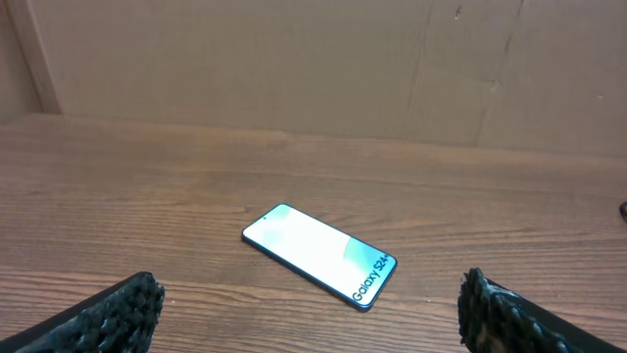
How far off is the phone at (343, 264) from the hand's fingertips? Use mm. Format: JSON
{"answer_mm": 231}

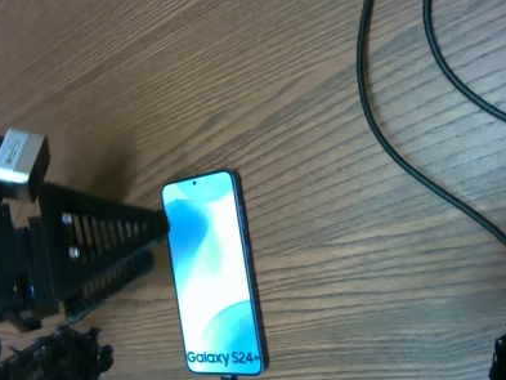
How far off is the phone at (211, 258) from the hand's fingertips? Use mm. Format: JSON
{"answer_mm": 245}

